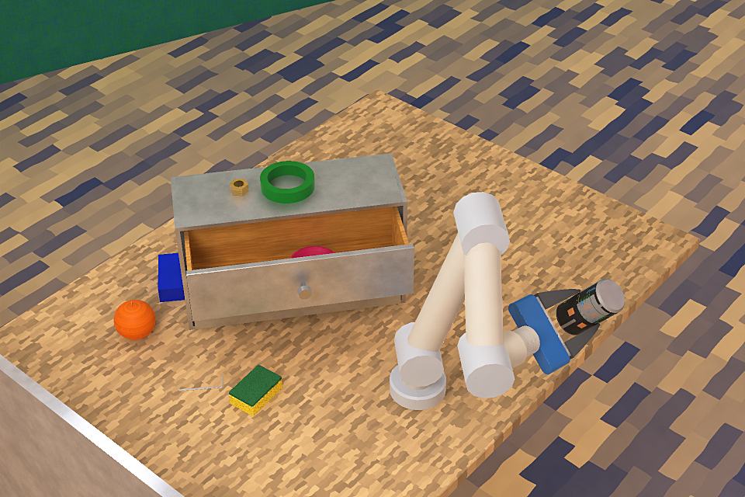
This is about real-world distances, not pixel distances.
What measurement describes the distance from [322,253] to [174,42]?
262.0 centimetres

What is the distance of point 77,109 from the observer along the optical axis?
14.242ft

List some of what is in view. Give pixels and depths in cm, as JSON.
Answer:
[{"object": "can", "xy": [590, 307], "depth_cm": 210.2}, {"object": "block", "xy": [170, 278], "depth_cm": 243.6}]

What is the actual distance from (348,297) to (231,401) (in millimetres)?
293

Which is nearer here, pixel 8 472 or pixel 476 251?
pixel 476 251

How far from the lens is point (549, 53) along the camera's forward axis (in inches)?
182.43

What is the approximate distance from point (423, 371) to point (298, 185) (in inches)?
17.53

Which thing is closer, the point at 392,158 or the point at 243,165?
the point at 392,158

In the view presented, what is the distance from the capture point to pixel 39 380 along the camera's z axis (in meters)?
2.26

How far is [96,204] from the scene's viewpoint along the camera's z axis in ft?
12.81

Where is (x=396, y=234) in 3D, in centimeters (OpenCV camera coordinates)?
(4.7, -2.6, 229.2)

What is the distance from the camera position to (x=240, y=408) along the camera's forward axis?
2.20 meters

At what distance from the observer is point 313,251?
2.32m

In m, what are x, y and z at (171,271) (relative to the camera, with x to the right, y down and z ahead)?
(-0.418, 0.048, 2.452)

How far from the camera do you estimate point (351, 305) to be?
239.0 cm

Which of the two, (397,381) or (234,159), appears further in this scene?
(234,159)

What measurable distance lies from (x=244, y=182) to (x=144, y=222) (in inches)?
64.13

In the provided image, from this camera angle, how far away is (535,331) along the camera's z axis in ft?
6.68
